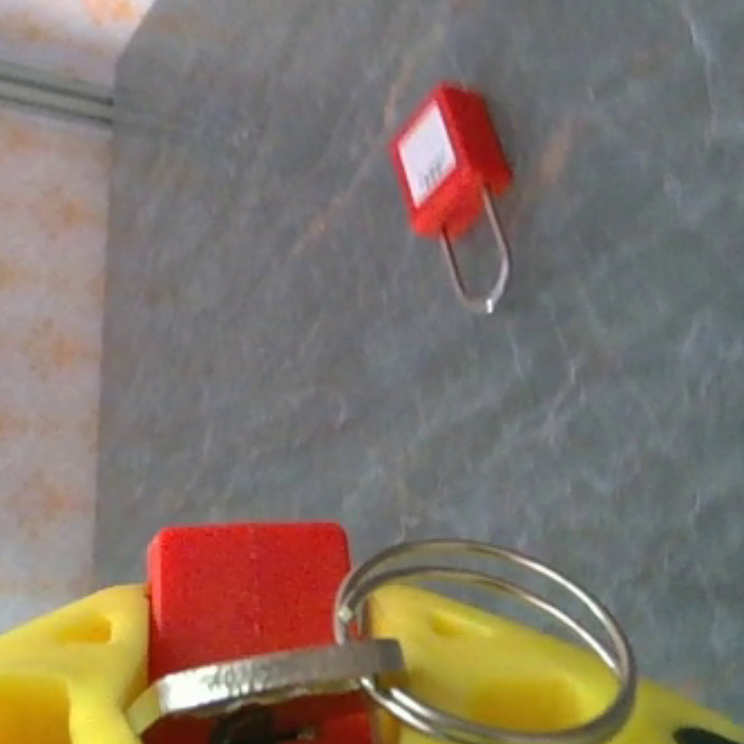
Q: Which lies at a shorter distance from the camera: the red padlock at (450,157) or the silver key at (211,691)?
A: the silver key
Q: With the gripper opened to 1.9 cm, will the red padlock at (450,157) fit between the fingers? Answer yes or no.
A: no
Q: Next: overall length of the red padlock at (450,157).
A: 8.5 cm
